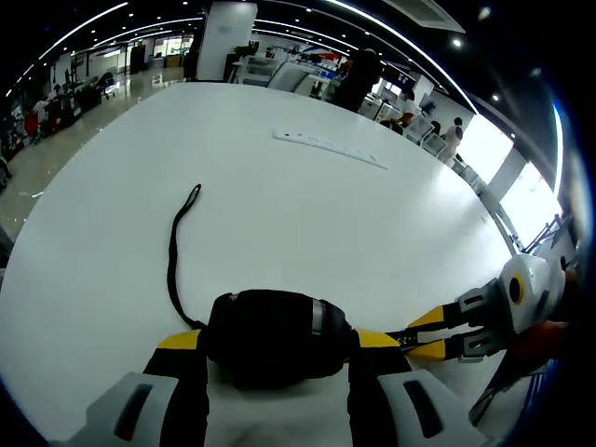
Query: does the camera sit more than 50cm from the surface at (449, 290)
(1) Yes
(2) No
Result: 2
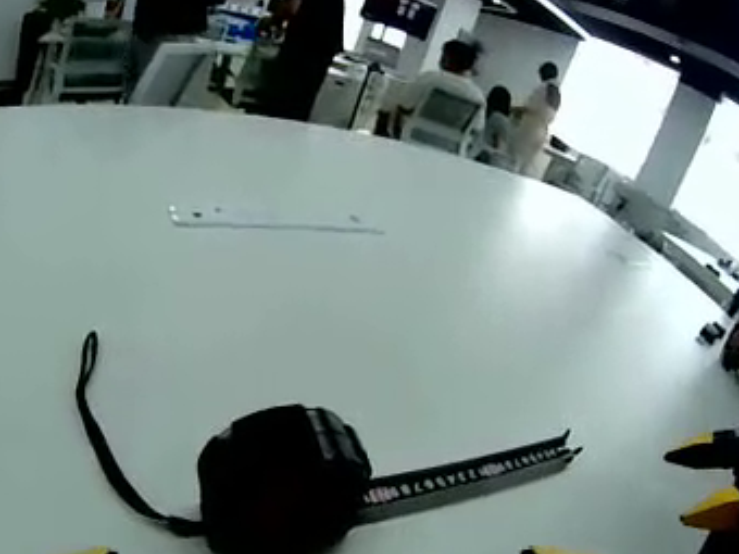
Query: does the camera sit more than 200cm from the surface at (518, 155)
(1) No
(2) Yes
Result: 2
